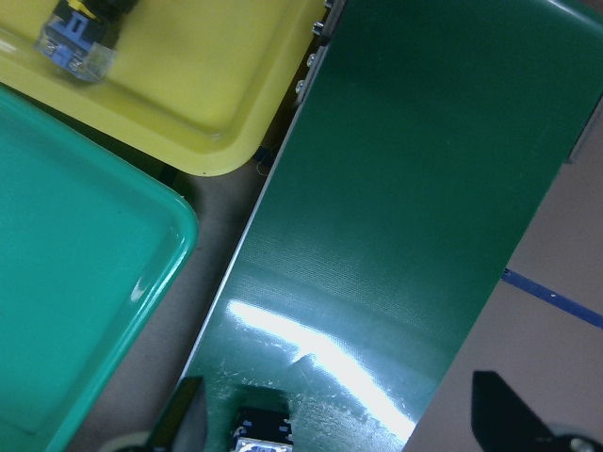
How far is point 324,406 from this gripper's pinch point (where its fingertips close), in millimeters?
124

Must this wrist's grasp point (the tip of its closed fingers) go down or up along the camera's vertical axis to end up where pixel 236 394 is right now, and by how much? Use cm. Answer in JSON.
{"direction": "down", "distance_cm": 4.4}

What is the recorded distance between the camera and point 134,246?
30.7 centimetres

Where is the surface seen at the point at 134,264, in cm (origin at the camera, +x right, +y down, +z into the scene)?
(-12.0, 2.7, 31.0)

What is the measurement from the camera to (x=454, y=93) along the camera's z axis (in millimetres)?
236

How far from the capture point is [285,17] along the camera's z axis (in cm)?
27.3

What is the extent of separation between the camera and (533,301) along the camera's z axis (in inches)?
13.59

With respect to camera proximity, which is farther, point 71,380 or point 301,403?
point 71,380

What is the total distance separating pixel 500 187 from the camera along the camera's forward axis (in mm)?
248

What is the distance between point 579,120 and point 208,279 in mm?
255

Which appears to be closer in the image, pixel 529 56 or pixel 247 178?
pixel 529 56

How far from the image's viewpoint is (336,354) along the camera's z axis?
0.265m

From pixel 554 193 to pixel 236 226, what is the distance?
9.30 inches

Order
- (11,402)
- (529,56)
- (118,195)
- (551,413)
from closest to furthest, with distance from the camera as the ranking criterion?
(529,56)
(118,195)
(11,402)
(551,413)

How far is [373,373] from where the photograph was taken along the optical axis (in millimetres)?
269

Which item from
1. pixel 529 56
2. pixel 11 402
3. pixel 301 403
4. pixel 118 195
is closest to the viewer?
pixel 529 56

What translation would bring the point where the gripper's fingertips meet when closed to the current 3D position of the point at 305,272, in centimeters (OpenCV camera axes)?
(-1.0, -3.1, 9.2)

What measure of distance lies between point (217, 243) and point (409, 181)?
14.4 centimetres

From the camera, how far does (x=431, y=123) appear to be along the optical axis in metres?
0.238

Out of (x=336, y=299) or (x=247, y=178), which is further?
(x=247, y=178)

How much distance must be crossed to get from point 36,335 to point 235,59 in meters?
0.241

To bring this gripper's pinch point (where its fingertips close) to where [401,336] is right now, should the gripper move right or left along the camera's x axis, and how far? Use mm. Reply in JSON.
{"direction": "right", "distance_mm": 48}

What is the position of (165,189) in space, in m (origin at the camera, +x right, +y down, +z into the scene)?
(-0.087, -0.023, 0.277)

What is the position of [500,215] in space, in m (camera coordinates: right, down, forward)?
(0.113, -0.006, 0.252)

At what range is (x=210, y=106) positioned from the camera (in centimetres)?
29.0

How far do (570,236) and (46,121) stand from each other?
0.374m

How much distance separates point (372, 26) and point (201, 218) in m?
0.168
